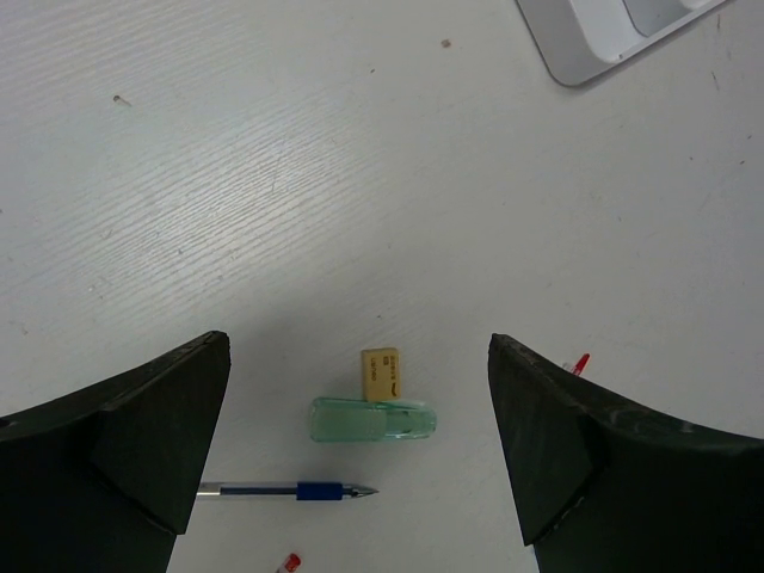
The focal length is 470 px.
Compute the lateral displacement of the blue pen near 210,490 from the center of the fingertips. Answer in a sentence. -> The sideways correction needed to align the end effector with the blue pen near 210,490 is 9.4 centimeters left.
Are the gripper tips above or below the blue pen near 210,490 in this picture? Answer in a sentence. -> The gripper tips appear above the blue pen near 210,490 in the picture.
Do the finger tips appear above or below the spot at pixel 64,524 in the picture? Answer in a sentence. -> In the picture, the finger tips are above the spot at pixel 64,524.
